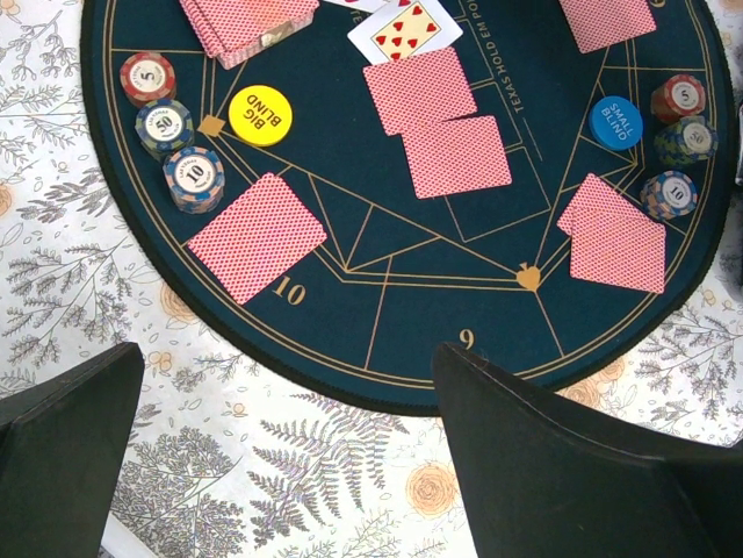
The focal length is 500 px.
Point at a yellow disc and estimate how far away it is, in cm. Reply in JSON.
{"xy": [259, 111], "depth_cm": 39.8}
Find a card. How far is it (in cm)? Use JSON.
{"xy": [265, 231], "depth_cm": 38.8}
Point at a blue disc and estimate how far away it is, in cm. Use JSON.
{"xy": [614, 119], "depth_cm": 44.4}
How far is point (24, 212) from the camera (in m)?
0.370
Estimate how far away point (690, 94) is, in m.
0.445
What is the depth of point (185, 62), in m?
0.401
